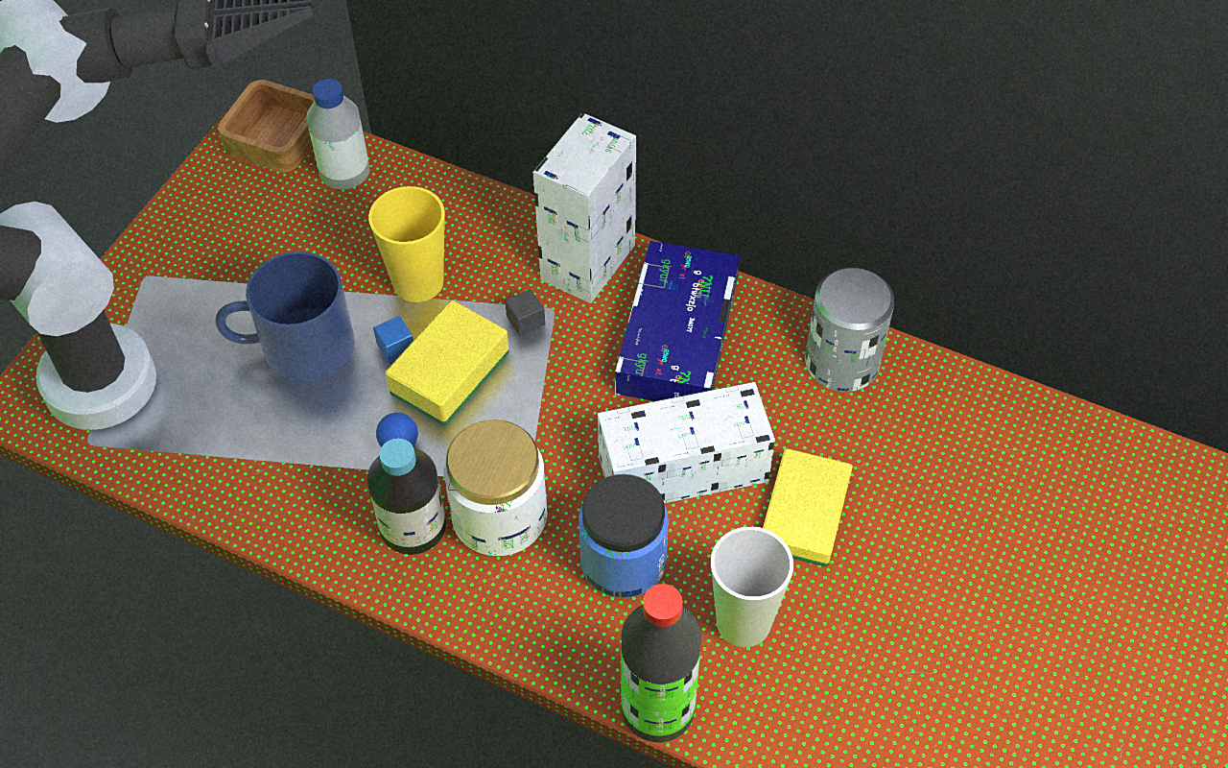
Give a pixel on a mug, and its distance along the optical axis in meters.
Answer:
(292, 301), 1.607 meters

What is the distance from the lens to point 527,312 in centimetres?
158.6

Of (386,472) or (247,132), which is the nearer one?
(386,472)

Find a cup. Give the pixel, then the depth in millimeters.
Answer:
[407, 224], 1612 millimeters

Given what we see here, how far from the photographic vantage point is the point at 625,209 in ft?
5.251

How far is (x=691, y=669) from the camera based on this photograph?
126.6 centimetres

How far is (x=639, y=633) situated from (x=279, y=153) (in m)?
0.747

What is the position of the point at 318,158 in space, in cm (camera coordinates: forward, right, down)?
(169.1, -31.3, -23.9)

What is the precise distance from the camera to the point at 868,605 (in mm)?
1435

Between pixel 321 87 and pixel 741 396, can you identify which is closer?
pixel 741 396

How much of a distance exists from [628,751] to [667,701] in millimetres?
958

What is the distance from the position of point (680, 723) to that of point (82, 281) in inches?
25.40

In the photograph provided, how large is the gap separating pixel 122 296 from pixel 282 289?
0.601 ft

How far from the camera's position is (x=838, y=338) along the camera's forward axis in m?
1.494

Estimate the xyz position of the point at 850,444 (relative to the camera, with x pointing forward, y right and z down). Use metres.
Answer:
(1.532, 0.227, 0.058)

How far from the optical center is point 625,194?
1579mm

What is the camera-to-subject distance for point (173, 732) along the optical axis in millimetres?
2234

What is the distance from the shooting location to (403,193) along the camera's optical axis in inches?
62.24

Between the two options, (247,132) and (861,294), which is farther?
(247,132)
